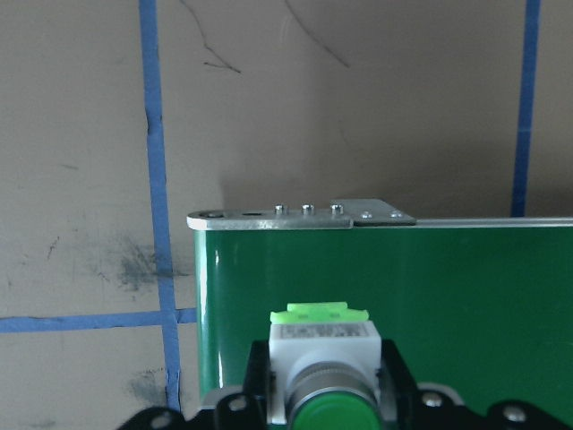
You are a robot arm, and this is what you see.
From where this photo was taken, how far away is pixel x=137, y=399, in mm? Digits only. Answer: 289
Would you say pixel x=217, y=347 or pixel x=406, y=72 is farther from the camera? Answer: pixel x=406, y=72
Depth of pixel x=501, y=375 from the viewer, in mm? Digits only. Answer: 231
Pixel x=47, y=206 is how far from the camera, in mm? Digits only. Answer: 262
